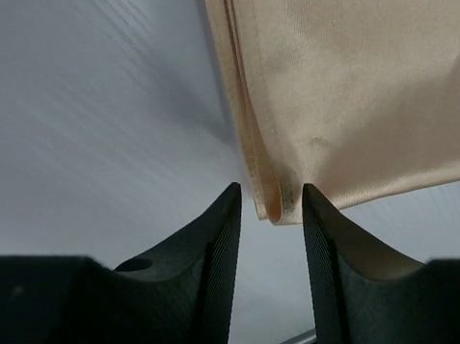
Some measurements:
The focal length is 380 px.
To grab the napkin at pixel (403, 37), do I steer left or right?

right

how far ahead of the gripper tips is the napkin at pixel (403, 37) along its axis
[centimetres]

4.1 centimeters

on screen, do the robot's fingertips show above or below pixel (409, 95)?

below

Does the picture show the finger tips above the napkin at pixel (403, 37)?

no

